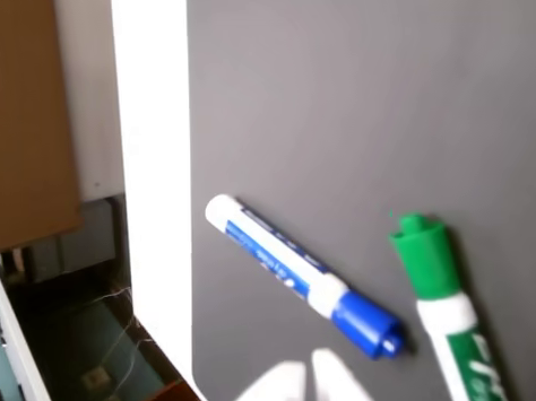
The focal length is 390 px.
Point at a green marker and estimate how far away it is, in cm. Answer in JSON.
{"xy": [446, 308], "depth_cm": 13.1}
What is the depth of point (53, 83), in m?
0.586
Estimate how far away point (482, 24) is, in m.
0.121
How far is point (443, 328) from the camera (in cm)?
13.1
